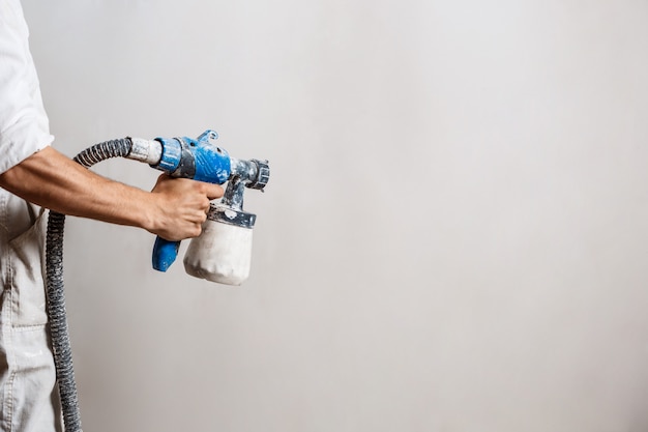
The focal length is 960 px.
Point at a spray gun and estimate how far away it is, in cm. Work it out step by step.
Pixel: (222, 216)
Opposite edges: (187, 138), (232, 284)
Size in pixels = sqrt((232 - 187)^2 + (284 - 138)^2) = 153 px
True size: about 23.0 cm
Depth = focal length * true size / size in pixels = 960 * 23.0 / 153 = 144.3 cm
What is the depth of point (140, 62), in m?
1.875
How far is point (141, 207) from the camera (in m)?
1.396
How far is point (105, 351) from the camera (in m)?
1.884
